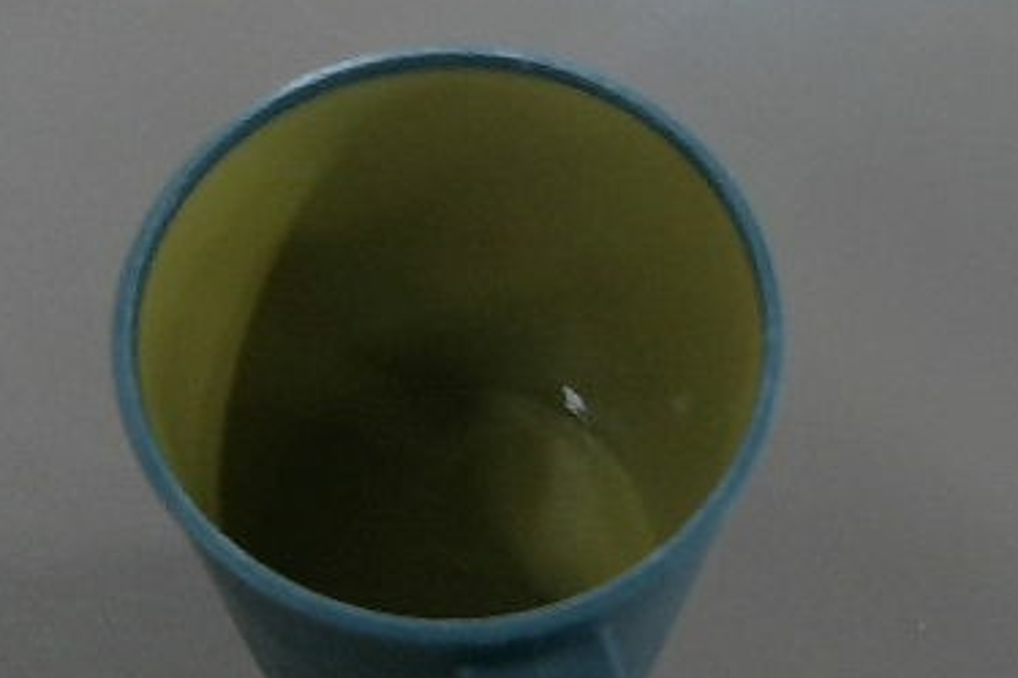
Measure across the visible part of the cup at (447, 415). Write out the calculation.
True size: about 7.4 cm
Edges: (115, 320), (733, 497)
Apparent size = sqrt((733 - 115)^2 + (497 - 320)^2) = 643 px
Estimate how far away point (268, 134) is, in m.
0.173
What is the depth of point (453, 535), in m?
0.211
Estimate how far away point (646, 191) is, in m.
0.178
